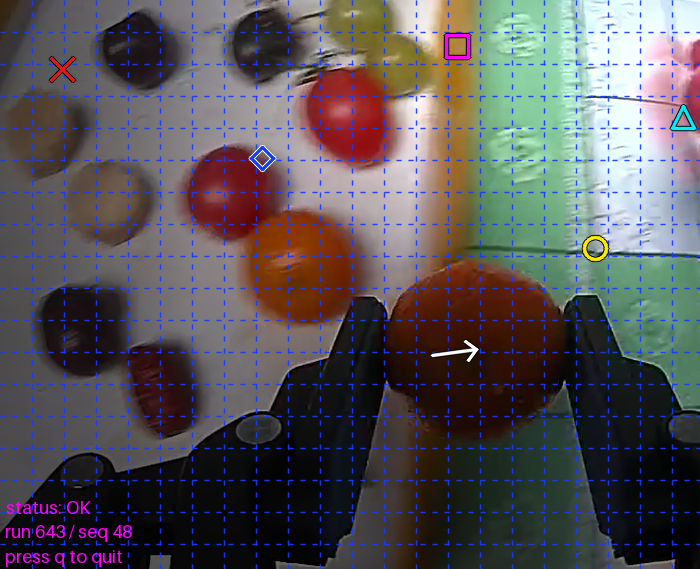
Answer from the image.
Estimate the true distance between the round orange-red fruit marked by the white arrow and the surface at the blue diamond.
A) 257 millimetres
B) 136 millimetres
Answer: B)
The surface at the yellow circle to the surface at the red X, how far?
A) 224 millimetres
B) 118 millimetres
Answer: A)
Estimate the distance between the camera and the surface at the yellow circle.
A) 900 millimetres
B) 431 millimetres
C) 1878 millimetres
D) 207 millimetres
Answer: D)
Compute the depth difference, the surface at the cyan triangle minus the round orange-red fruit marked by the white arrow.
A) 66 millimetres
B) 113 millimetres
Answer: B)
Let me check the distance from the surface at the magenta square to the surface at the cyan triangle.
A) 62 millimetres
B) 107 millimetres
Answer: B)
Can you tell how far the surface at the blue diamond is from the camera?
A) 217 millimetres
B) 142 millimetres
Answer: A)
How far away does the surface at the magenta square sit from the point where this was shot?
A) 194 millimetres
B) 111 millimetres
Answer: A)
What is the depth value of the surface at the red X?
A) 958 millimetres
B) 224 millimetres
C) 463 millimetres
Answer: B)
